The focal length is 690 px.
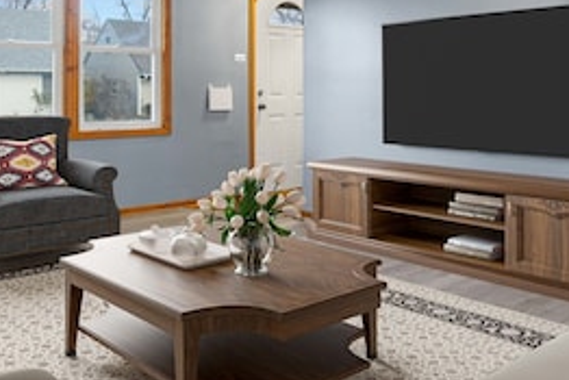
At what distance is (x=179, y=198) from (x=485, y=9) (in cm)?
315

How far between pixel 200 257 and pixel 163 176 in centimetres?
334

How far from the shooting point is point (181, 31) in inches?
237

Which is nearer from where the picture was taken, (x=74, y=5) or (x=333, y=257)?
(x=333, y=257)

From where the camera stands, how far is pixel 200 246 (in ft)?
9.36

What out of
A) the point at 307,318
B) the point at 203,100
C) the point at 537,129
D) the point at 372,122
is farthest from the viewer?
the point at 203,100

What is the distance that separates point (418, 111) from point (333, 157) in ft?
3.07

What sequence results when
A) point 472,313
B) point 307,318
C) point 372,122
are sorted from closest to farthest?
point 307,318 → point 472,313 → point 372,122

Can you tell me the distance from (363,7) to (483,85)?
124 cm

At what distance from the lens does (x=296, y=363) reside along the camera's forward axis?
102 inches

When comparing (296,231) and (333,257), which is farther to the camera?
(296,231)

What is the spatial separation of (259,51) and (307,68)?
1127 millimetres

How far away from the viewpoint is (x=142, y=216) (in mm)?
5821

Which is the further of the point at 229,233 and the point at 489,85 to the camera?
the point at 489,85

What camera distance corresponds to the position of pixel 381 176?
453 centimetres

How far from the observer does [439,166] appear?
4.75 meters

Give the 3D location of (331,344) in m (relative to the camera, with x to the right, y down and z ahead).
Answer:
(0.18, 0.58, 2.78)

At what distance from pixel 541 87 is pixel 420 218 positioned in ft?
4.05

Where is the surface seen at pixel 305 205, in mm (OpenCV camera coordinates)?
(168, 103, 5811)

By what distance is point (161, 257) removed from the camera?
2.87 meters

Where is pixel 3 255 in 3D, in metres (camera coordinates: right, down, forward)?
(-1.64, 0.36, 4.05)

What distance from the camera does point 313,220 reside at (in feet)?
16.9

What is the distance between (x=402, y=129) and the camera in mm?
4945
